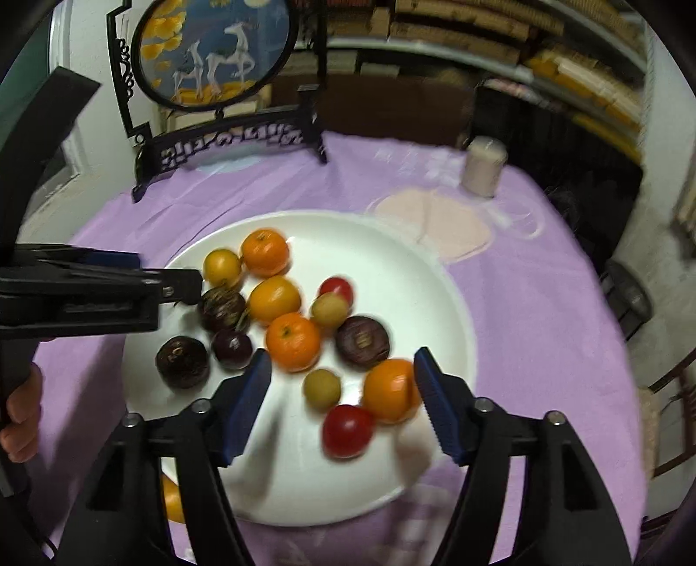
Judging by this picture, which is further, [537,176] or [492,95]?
[537,176]

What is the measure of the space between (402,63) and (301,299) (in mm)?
1158

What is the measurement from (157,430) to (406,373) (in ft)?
0.398

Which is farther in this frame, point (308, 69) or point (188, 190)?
point (308, 69)

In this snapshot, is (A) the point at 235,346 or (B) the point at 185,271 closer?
(B) the point at 185,271

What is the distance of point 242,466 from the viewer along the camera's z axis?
129mm

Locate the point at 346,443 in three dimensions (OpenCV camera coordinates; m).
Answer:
(0.001, 0.084, 0.125)

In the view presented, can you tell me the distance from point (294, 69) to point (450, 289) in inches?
47.98

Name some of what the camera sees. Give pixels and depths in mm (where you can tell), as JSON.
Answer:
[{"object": "plate", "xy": [440, 279], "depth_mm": 204}, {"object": "framed deer screen", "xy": [213, 52]}, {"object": "orange", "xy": [292, 341], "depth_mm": 163}, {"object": "red tomato", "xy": [348, 430], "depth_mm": 126}, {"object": "small tan fruit", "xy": [322, 389], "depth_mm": 147}, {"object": "small pale jar", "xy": [483, 172], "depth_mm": 346}]

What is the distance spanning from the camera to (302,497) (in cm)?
11.1

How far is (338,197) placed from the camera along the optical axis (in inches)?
13.95

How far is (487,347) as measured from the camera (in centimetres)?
19.2

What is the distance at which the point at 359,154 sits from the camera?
18.49 inches

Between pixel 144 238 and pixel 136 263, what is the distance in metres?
0.186

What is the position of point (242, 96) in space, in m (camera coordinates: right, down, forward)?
(-0.184, -0.341, 0.370)

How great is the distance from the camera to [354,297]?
0.200 m

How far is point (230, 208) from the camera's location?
32.7cm

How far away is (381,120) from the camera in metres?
0.945
